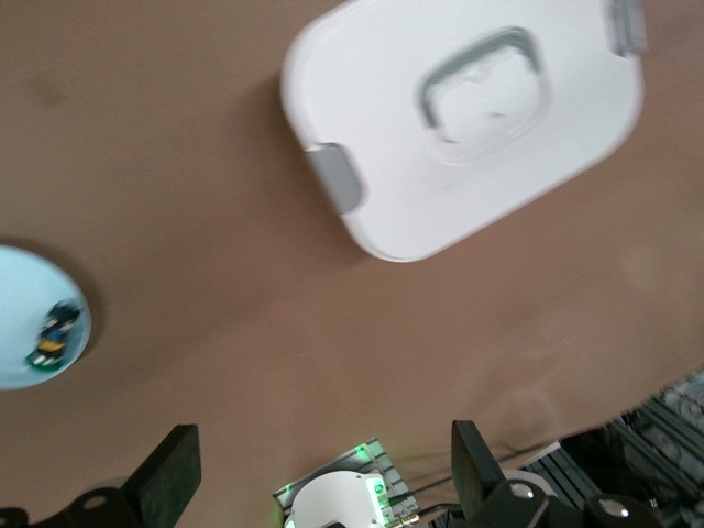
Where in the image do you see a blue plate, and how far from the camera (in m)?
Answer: x=21, y=352, 0.524 meters
